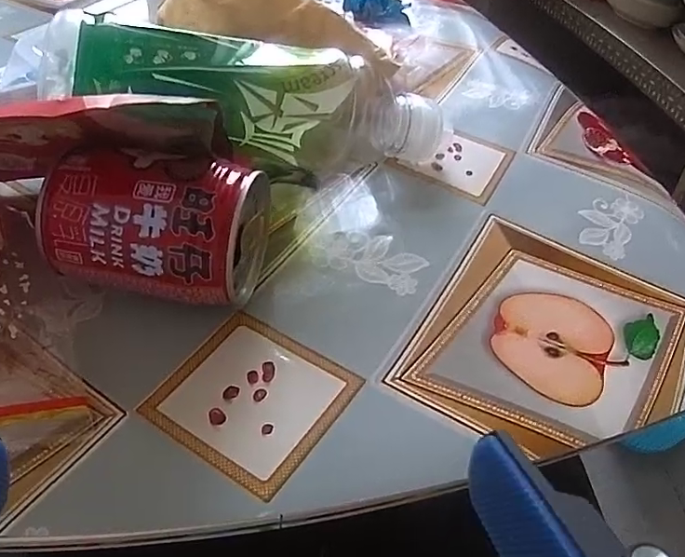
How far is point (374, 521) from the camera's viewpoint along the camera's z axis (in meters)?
0.219

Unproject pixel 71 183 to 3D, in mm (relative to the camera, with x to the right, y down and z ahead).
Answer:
(-114, -41, 221)

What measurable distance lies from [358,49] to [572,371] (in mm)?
233

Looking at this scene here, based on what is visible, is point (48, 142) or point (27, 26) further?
point (27, 26)

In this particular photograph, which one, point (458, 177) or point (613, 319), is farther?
point (458, 177)

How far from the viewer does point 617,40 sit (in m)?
0.866

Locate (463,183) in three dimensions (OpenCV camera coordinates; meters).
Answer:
(0.074, -0.056, 0.340)

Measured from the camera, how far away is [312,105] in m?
0.281

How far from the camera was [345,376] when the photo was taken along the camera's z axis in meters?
0.241

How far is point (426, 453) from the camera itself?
8.62 inches

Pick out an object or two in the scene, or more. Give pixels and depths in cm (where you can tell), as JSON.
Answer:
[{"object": "low table", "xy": [465, 251], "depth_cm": 30.0}, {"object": "red milk drink can", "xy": [154, 223], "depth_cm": 21.6}, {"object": "red foil packet", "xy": [9, 139], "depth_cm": 21.1}, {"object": "crumpled brown paper bag", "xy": [270, 4], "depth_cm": 33.4}, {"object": "crushed plastic bottle", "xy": [233, 92]}]

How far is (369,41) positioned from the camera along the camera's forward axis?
1.150 ft

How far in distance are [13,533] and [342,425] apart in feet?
0.448

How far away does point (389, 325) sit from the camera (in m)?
0.262

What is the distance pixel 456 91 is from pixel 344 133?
167mm

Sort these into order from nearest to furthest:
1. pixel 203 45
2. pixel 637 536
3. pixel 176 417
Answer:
pixel 176 417 < pixel 203 45 < pixel 637 536

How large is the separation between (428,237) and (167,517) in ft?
0.629

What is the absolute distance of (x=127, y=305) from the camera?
257 millimetres
